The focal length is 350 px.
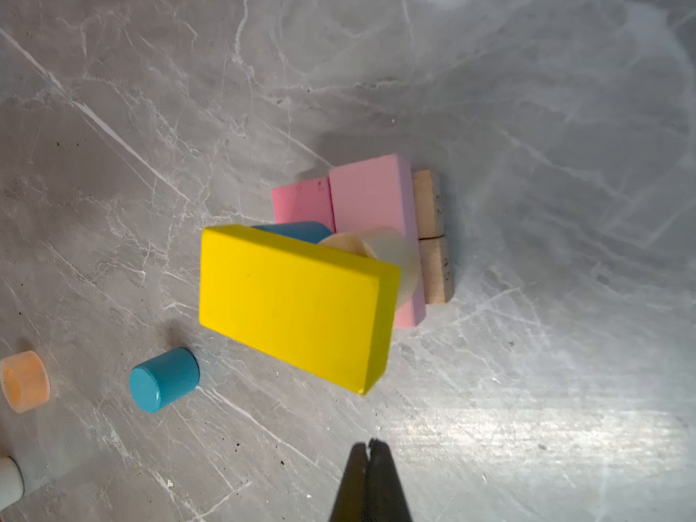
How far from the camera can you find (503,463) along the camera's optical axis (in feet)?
0.491

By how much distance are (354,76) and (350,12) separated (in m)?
0.025

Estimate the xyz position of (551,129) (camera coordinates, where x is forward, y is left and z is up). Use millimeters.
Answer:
(124, -74, 45)

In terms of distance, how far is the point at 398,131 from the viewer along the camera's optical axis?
0.152m

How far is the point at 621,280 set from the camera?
119 mm

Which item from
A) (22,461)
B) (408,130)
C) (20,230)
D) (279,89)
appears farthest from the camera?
(22,461)

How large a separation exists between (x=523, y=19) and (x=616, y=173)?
0.201 ft

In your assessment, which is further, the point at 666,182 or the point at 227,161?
the point at 227,161

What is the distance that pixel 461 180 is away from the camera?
0.466 feet

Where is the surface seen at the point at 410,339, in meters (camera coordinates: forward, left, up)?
(0.163, -0.029, -0.034)

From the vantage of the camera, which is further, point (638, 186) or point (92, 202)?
point (92, 202)

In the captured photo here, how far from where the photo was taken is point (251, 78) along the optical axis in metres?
0.188

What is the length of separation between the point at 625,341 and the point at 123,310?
1.015 feet

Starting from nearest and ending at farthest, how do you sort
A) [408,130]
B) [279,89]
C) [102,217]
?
[408,130]
[279,89]
[102,217]

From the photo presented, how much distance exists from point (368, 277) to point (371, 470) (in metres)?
0.041

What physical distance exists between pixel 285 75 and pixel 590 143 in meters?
0.138

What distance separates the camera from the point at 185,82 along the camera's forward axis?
0.694 ft

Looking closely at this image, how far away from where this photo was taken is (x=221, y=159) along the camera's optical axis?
0.206m

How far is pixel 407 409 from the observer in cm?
16.9

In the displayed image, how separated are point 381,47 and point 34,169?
0.320m

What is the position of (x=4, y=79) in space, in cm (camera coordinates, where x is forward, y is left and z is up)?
(31.6, 28.8, 14.4)

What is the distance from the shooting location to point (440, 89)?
14.1 centimetres

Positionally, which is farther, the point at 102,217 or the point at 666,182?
the point at 102,217
